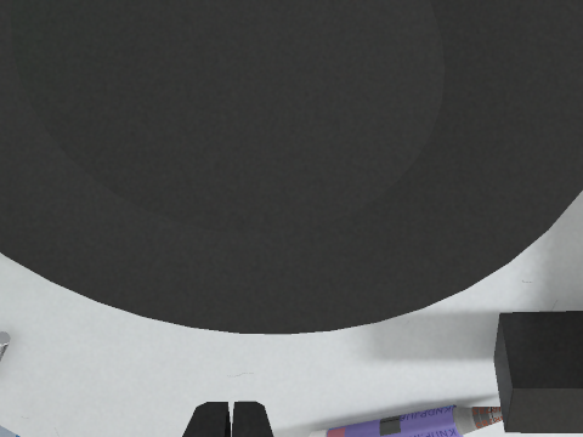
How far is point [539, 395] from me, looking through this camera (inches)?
10.9 in
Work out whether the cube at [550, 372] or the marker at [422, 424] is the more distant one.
the marker
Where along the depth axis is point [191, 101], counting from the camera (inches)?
8.8 in
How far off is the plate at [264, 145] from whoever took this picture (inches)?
9.3 in
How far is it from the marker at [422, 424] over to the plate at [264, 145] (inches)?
8.1 in
